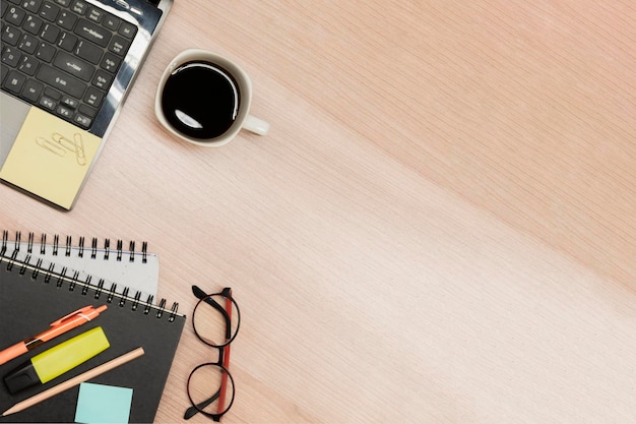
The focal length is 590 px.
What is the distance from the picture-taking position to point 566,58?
2.50ft

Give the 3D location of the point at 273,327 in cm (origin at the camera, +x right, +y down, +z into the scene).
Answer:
(-6, 15, 74)

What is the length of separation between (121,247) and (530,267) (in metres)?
0.52

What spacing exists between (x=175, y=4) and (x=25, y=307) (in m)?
0.40

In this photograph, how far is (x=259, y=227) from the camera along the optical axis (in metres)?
0.74

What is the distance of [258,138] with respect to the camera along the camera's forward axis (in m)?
0.73

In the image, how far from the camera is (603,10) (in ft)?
2.49

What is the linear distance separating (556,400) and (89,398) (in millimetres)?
596

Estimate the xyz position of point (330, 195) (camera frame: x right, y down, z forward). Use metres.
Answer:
(0.02, -0.02, 0.74)

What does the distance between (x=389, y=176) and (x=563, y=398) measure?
1.25ft

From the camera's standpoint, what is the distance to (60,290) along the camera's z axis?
0.70 meters

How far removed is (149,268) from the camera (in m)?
0.72

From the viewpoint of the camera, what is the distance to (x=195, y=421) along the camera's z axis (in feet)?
2.42

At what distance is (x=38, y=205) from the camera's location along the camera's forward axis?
699mm

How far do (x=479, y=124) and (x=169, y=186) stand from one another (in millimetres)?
399

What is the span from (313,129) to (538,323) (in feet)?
1.28

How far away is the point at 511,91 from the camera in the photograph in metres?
0.76

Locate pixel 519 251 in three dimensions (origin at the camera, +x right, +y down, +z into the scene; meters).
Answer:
(0.26, 0.05, 0.77)
